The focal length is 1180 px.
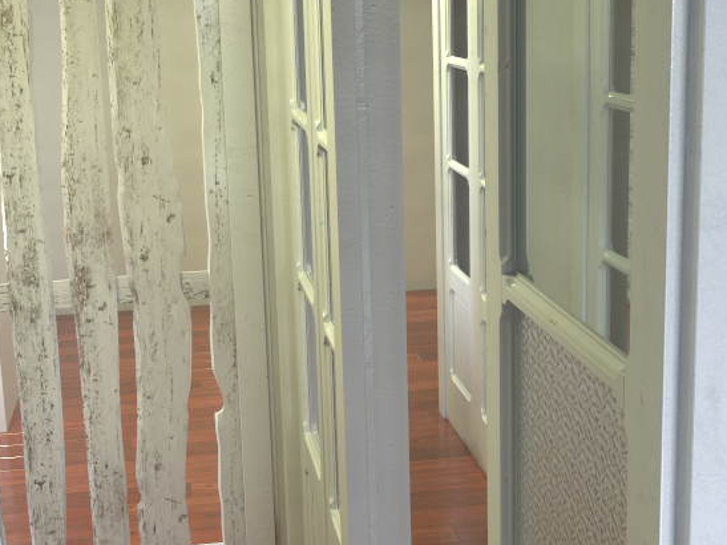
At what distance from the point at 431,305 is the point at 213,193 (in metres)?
3.70

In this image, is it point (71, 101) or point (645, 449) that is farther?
point (71, 101)

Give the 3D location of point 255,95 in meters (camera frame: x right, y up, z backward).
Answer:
(-0.33, 0.55, -3.61)

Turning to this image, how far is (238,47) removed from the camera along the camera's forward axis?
356 cm

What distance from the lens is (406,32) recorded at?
23.7 feet

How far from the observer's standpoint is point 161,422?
3.84m

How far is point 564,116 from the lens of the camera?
3.80 feet

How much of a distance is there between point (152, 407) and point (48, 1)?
149 inches

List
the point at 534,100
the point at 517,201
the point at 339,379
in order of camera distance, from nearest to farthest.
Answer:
the point at 534,100 < the point at 517,201 < the point at 339,379

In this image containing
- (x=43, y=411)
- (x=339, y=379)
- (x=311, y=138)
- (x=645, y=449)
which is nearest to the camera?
(x=645, y=449)

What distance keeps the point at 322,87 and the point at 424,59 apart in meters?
4.83

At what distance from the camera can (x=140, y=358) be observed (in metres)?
3.78

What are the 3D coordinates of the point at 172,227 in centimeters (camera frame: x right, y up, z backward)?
(-61, 14, -370)

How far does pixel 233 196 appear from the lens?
3.66 metres

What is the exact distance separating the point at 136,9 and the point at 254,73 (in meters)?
0.41

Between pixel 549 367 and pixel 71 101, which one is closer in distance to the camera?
pixel 549 367

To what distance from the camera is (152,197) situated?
3.66m

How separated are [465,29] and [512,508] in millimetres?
3834

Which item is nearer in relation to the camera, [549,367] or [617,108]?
[617,108]

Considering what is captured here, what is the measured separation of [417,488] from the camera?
4665 millimetres

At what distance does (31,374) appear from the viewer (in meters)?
3.73

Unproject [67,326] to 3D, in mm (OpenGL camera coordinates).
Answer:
(-1778, -323, -7005)

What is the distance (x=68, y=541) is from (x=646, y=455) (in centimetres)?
364
